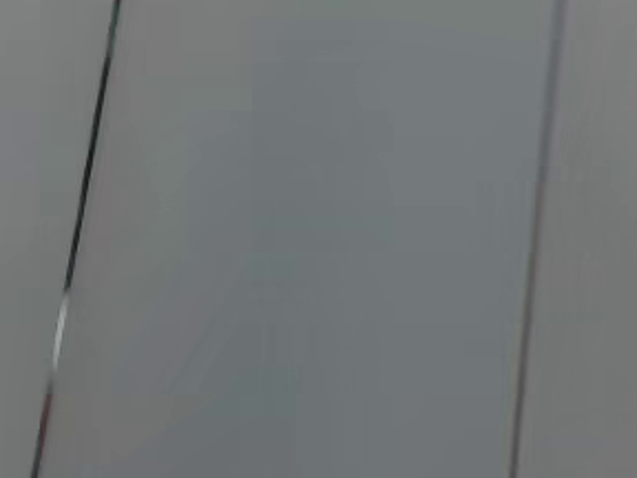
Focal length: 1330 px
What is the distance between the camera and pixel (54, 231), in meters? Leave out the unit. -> 0.883
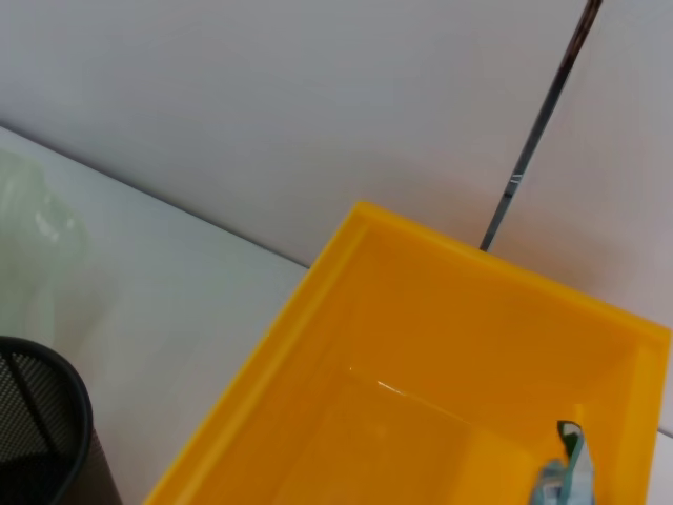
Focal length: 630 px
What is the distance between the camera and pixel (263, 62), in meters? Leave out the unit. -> 0.317
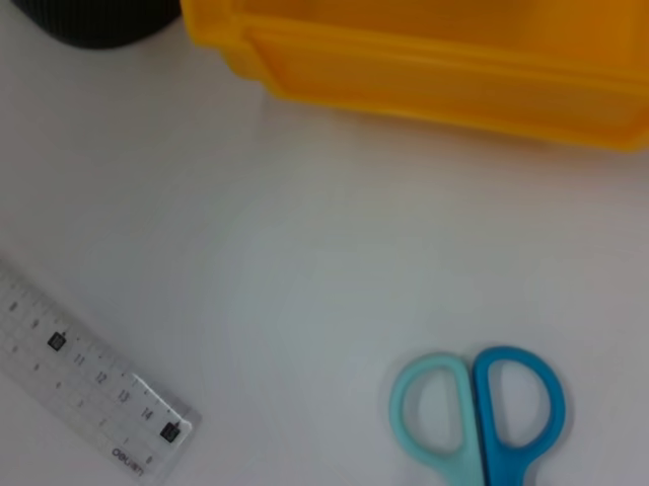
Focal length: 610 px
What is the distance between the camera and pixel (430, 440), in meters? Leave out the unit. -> 0.195
